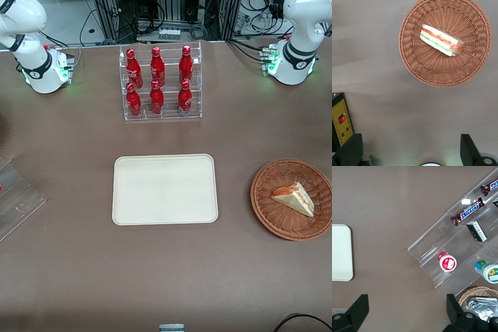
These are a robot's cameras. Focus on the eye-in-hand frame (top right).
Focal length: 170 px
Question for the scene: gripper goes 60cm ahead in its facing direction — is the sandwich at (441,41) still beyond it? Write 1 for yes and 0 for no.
0

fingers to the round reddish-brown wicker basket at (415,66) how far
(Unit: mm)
427mm from the fingertips.

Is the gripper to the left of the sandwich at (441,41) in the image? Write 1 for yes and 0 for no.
1

